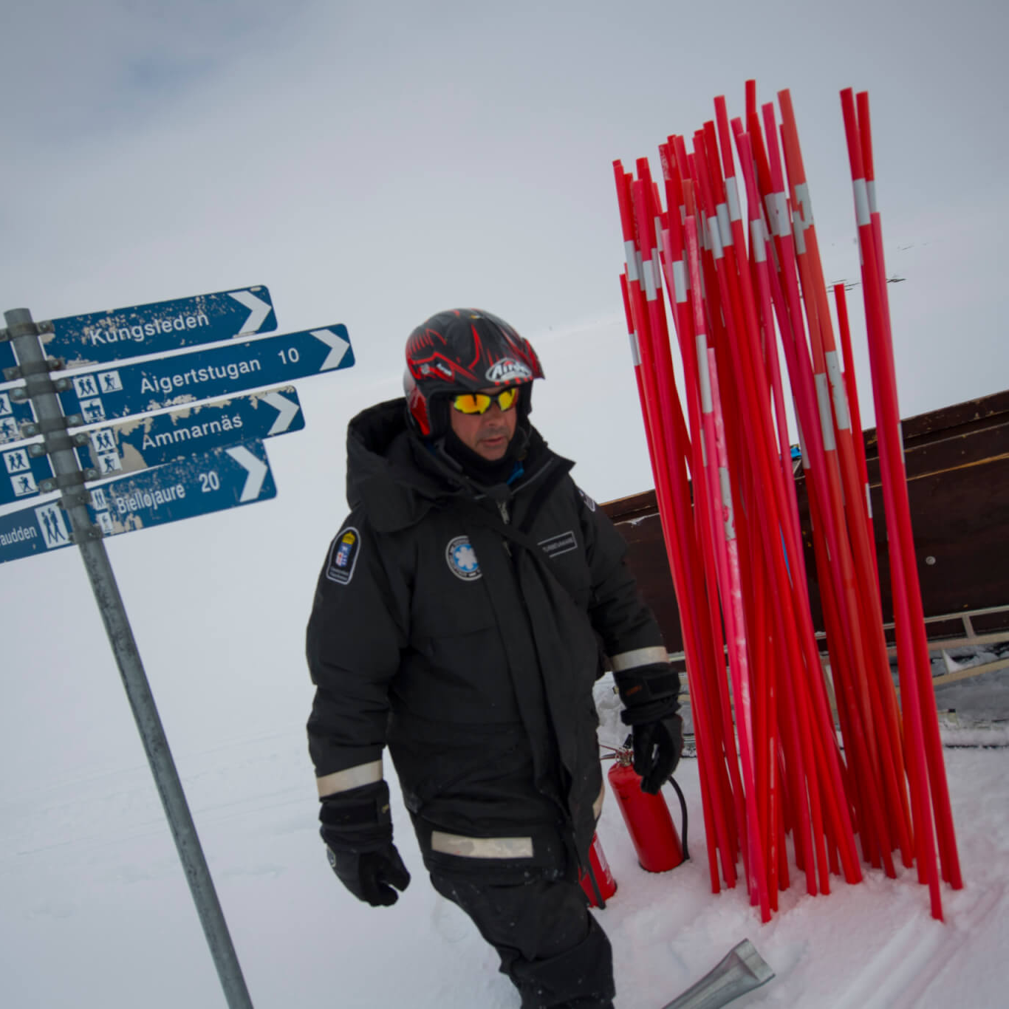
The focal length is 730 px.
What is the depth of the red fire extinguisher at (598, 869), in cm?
264.3
